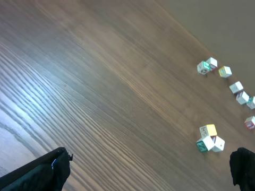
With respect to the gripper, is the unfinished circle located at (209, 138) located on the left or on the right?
Right.
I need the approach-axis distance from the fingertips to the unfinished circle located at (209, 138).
28.2 centimeters.
